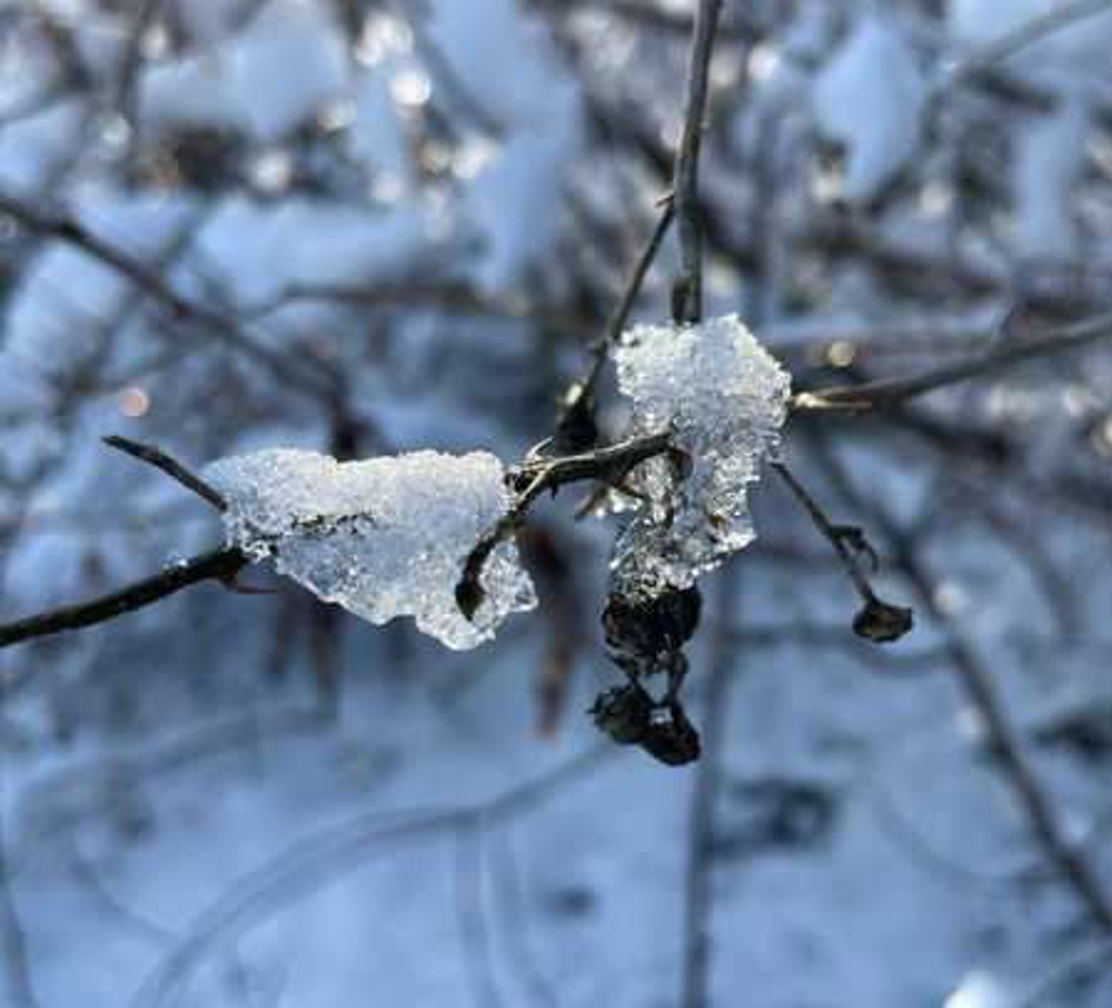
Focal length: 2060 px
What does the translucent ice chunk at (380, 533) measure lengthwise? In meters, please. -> approximately 0.034 metres
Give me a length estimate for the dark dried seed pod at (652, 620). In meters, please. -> approximately 0.010 metres
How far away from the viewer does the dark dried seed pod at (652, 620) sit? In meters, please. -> approximately 0.215 metres
